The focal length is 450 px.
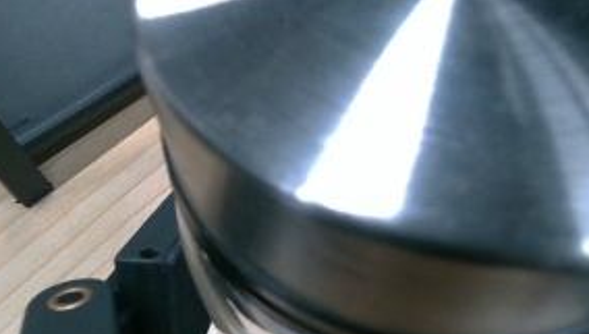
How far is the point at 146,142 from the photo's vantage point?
0.354ft

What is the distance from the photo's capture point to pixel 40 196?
0.320ft

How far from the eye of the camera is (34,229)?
0.307 feet

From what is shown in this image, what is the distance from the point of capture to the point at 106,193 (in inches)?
3.89

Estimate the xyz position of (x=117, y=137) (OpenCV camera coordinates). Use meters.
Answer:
(-0.042, -0.007, 0.109)

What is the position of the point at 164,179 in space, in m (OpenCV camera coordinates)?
(-0.029, 0.003, 0.101)

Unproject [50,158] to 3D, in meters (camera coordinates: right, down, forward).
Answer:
(-0.055, -0.002, 0.105)

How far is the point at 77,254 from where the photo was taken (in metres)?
0.090

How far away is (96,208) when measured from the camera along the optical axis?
0.097 meters

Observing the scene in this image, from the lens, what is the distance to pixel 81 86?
13.1 cm

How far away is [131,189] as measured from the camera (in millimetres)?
100

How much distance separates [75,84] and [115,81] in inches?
0.79

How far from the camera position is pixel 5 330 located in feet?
0.267

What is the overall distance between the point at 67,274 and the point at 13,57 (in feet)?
0.272

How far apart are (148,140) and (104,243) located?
0.028 meters
